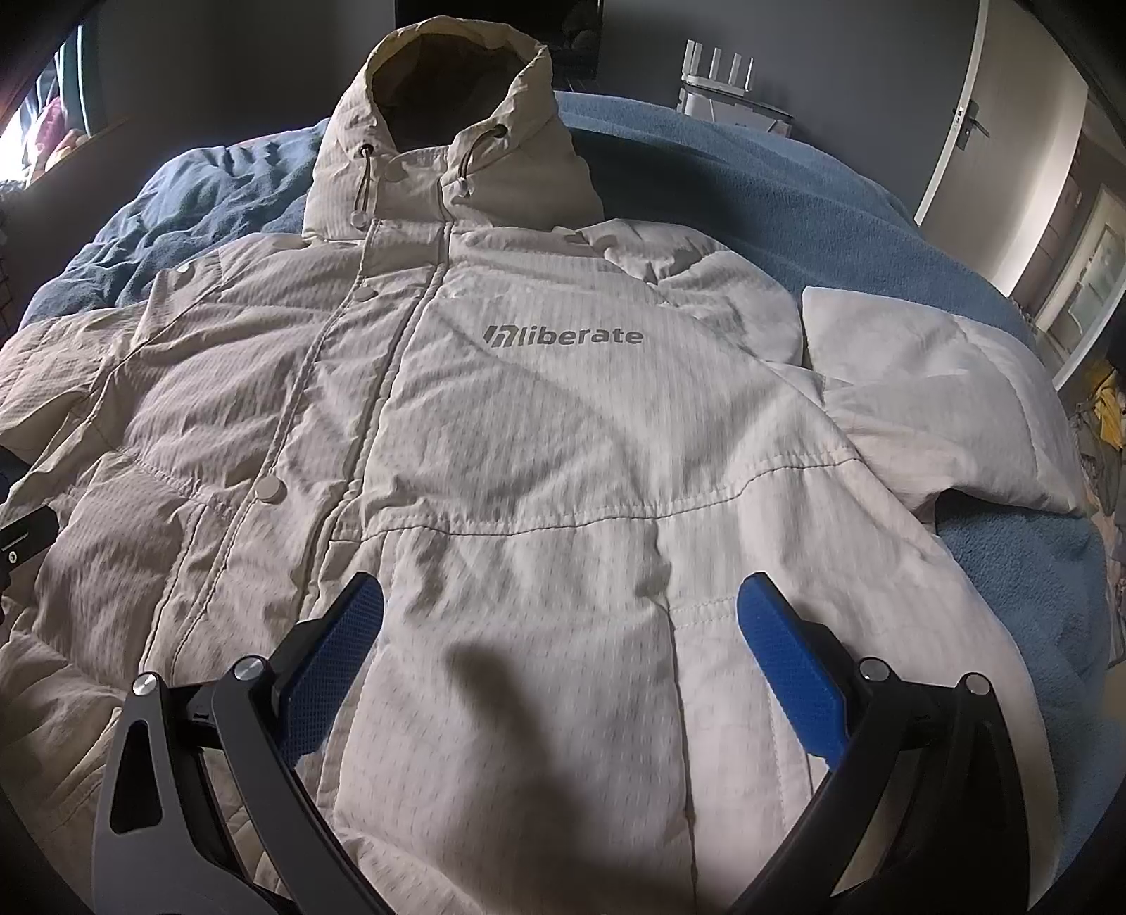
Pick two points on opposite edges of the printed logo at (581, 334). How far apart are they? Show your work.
True size: about 8.4 cm
Edge pixels: (483, 336), (642, 333)
Size in pixels = sqrt((642 - 483)^2 + (336 - 333)^2) = 159 px
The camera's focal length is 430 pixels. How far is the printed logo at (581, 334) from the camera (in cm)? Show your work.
Distance = focal length * true size / size in pixels = 430 * 8.4 / 159 = 22.7 cm
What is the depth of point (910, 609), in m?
0.10
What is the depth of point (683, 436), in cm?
17.5
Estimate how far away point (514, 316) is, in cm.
23.2
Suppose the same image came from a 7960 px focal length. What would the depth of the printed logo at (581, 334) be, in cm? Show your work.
Distance = focal length * true size / size in pixels = 7960 * 8.4 / 159 = 420.5 cm
